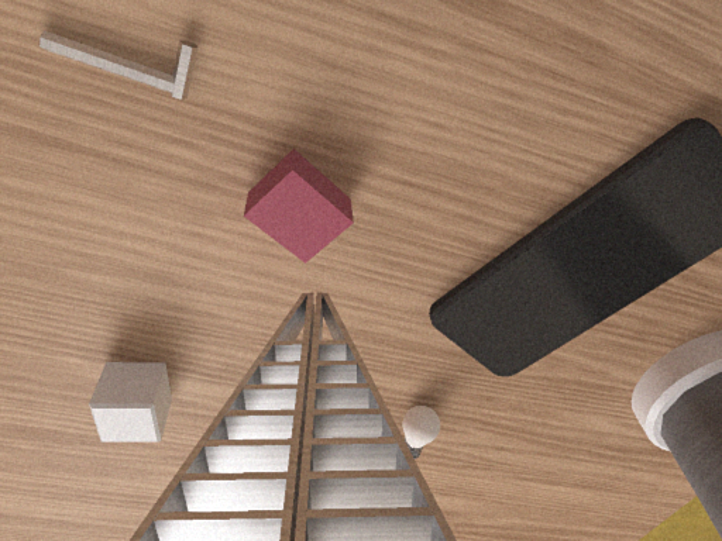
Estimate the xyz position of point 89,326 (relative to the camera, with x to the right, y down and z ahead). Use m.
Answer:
(-0.129, 0.027, 0.255)

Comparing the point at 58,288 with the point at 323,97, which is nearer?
the point at 323,97

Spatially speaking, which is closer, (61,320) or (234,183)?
(234,183)

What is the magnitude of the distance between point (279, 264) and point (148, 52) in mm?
99

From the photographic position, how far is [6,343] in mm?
258

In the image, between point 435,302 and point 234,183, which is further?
point 435,302

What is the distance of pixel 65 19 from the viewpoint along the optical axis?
17.5 centimetres

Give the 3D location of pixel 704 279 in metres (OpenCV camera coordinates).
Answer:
(0.171, 0.005, 0.266)

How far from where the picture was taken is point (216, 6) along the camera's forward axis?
176mm

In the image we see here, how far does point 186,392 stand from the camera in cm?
28.9

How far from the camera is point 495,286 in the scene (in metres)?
0.248

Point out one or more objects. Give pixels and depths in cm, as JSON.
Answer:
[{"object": "cube", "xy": [131, 402], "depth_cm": 25.1}, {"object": "block", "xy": [299, 207], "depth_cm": 20.3}, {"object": "hex key", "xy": [127, 66], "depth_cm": 18.1}, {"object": "phone", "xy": [592, 254], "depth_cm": 24.1}, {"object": "bulb", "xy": [420, 428], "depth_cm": 29.3}]

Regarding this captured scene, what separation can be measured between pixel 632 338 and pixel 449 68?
0.606 feet

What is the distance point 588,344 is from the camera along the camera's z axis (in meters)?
0.289

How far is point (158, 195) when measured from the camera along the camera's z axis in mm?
216

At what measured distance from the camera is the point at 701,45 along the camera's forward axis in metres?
0.196

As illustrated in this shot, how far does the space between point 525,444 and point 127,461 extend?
246mm

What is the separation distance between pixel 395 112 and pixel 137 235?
0.119 meters
